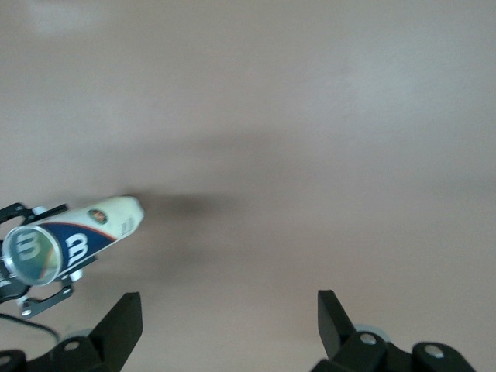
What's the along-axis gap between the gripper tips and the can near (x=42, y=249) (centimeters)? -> Looks like 21.7 cm.
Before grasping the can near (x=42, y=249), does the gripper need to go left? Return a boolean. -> true
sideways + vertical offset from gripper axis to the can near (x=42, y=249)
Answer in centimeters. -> It's 25.5 cm left and 4.6 cm down in the gripper's frame.
